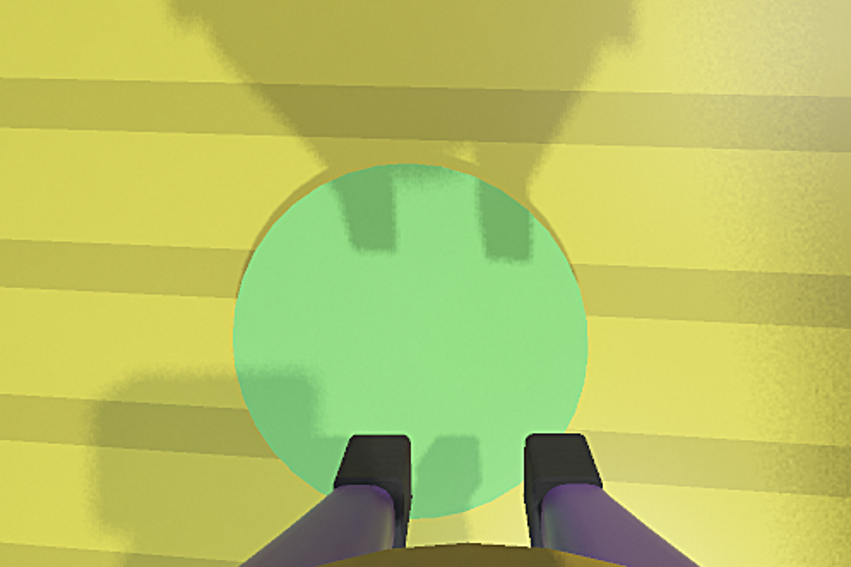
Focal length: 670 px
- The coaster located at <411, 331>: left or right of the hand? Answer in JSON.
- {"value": "left"}
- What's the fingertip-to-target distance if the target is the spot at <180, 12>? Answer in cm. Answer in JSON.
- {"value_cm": 12.7}
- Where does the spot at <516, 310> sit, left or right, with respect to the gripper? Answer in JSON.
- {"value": "right"}
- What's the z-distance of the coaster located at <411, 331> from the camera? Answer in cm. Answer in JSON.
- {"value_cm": 15.7}
